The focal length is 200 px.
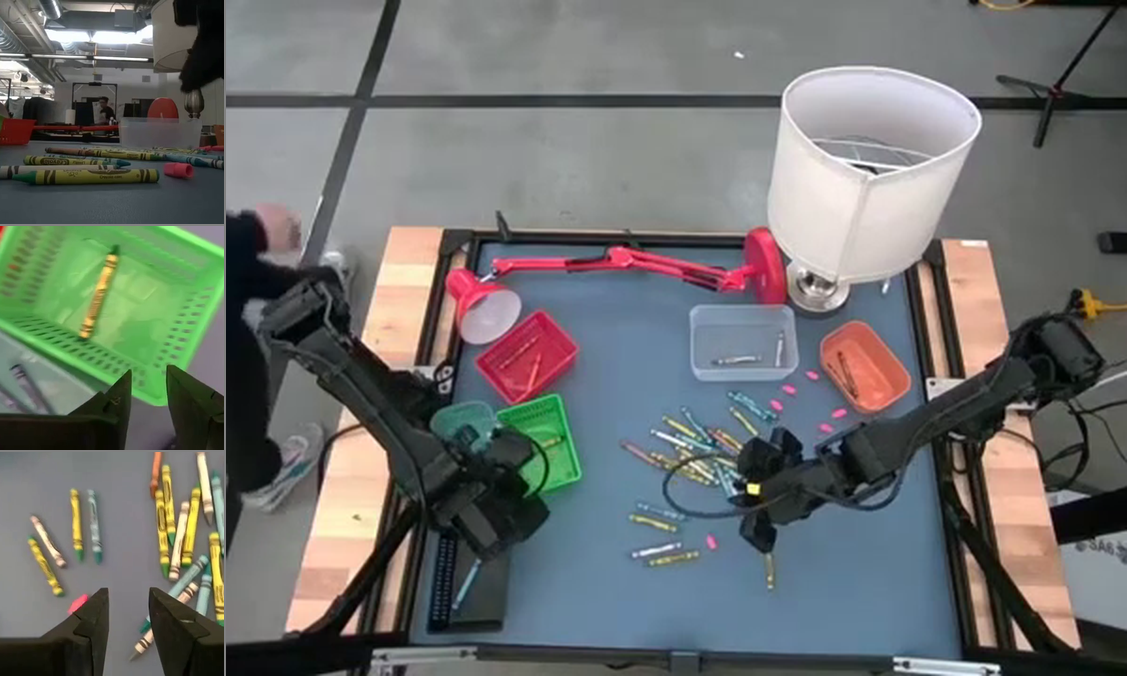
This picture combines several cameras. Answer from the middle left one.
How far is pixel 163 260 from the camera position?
0.165 m

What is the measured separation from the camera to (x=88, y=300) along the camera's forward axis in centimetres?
19.6

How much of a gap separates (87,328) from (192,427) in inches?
5.20

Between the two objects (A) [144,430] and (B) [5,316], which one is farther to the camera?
(A) [144,430]

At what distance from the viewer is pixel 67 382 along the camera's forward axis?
20.1cm

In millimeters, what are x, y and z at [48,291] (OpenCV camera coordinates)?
(-61, -45, 200)

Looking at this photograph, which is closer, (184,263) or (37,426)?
(37,426)

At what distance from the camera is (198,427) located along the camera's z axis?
0.065m

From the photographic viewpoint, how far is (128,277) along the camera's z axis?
190 mm

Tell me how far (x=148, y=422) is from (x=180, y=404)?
12.7 cm

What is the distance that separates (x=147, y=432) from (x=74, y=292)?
154 mm

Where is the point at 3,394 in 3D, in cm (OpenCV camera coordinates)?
(-10.7, 5.6, 20.5)

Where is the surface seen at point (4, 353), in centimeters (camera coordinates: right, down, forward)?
(-10.7, 1.5, 20.7)

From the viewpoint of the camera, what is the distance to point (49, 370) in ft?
0.665

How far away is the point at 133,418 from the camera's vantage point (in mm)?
194

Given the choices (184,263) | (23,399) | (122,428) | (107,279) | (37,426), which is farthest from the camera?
(23,399)

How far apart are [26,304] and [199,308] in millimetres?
150

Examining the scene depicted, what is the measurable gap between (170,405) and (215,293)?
0.270 feet

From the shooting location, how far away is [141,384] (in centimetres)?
14.9

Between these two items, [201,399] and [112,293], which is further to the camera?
[112,293]

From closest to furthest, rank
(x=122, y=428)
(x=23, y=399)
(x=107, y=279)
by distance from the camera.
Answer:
1. (x=122, y=428)
2. (x=107, y=279)
3. (x=23, y=399)

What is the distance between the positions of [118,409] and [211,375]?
0.158 m

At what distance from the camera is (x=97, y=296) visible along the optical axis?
0.599ft
